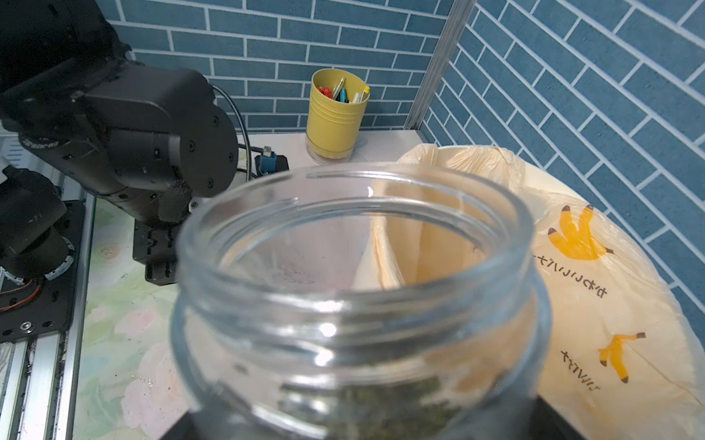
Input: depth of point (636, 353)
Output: 25.8 centimetres.
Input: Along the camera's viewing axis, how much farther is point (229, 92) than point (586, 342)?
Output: 34.5 centimetres.
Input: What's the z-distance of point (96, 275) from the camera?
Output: 43.9 centimetres.
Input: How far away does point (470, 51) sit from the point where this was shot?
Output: 69.4 centimetres.
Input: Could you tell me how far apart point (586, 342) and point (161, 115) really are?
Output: 41.2 centimetres.
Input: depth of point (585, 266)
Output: 32.0 centimetres.
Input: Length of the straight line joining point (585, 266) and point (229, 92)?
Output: 67.9 centimetres.
